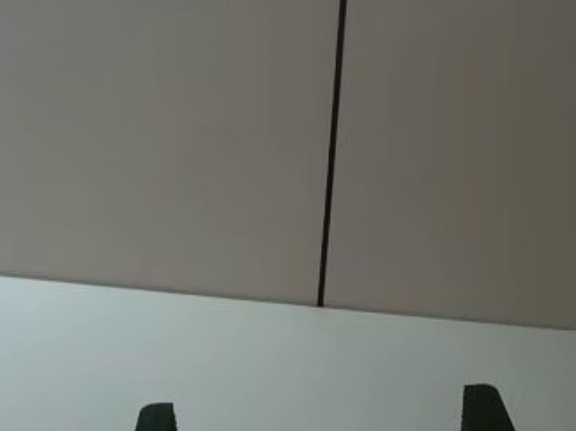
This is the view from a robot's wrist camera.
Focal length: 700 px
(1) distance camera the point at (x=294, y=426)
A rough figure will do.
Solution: Roughly 18 inches
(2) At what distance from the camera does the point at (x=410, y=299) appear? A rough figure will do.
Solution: Roughly 22 inches
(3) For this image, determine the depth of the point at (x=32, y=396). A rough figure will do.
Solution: Roughly 18 inches
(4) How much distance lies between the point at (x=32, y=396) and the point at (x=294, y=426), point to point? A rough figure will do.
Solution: Roughly 7 inches
